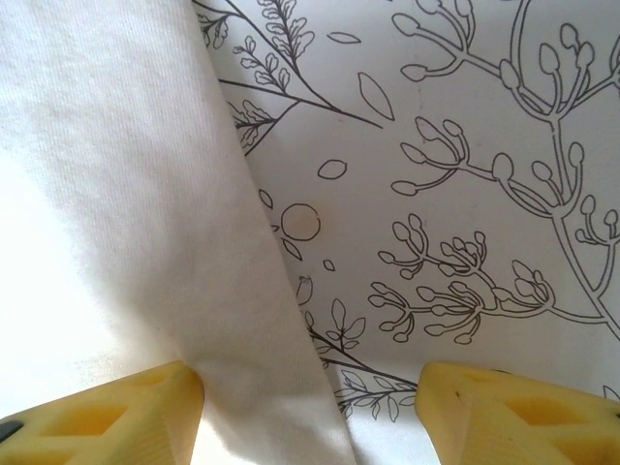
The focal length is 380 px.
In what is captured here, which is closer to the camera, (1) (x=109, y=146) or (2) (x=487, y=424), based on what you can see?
(2) (x=487, y=424)

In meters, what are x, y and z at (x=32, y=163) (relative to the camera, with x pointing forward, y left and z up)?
(0.092, 0.069, 0.017)

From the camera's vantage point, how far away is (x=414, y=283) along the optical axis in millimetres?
85

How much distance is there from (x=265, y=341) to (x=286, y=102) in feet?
0.18

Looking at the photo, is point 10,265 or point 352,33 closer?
point 352,33

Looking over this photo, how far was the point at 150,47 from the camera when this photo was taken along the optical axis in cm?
8.1

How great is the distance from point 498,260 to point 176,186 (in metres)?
0.07

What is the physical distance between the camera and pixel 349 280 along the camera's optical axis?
87mm

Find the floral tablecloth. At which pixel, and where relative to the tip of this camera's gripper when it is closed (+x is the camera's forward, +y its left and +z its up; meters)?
[465,194], offset (-0.015, -0.031, 0.044)

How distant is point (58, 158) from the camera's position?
0.09 meters

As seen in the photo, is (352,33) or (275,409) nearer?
(352,33)

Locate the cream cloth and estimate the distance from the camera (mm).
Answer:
(116, 194), 90 mm

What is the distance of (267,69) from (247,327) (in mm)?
58

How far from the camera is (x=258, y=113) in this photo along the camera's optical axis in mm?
81

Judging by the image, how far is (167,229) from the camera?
0.09 m

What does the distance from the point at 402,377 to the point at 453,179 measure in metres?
0.05

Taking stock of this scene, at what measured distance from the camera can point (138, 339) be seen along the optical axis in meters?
0.10

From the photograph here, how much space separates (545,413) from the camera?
0.07 m

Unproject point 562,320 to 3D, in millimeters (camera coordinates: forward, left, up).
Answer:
(82, -54, -19)
